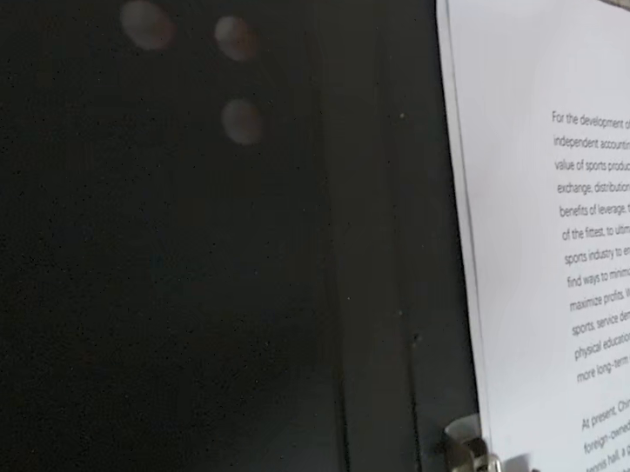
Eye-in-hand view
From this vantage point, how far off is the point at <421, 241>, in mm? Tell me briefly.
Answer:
133 millimeters.
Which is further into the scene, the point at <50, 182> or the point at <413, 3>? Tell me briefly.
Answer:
The point at <413, 3> is farther.
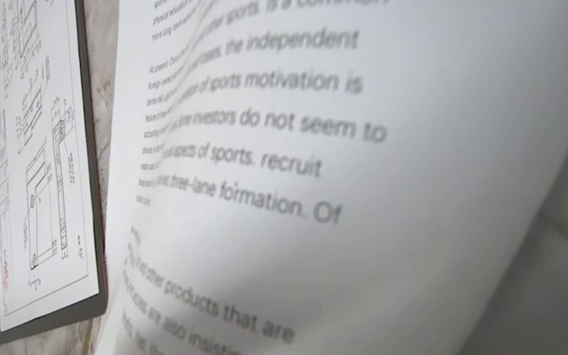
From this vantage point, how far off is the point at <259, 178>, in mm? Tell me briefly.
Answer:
82 millimeters.
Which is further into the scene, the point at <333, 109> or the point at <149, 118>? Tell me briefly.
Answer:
The point at <149, 118> is farther.
